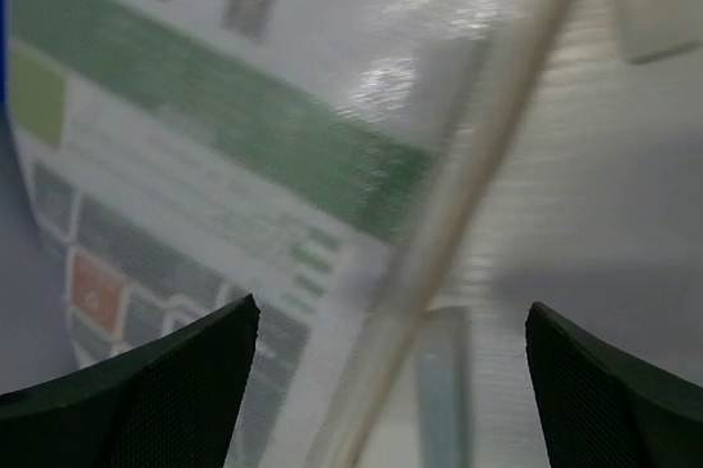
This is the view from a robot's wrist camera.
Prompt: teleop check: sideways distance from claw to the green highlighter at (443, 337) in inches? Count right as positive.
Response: 0.7

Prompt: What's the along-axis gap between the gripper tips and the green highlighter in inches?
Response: 0.6

